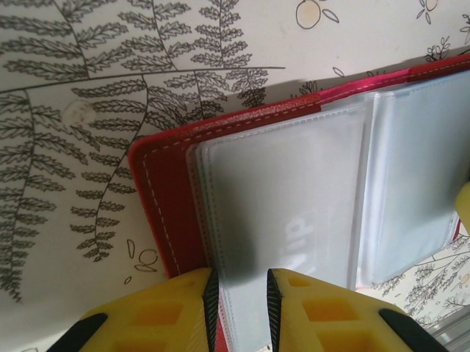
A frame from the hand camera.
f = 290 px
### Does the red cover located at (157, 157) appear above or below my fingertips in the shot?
above

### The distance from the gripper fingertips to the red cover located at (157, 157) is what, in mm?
49 mm

